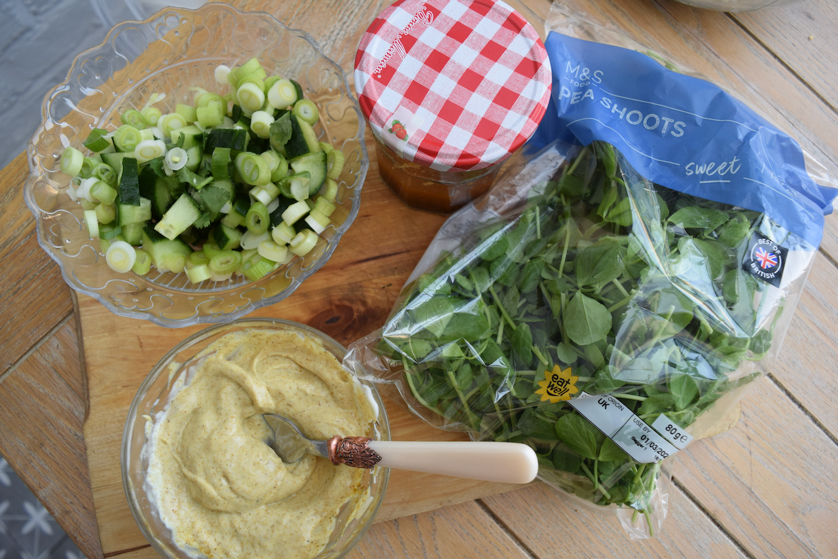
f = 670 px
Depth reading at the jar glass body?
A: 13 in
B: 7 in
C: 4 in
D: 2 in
A
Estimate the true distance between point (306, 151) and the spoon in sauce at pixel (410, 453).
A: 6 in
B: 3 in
A
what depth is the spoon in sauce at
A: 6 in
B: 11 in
B
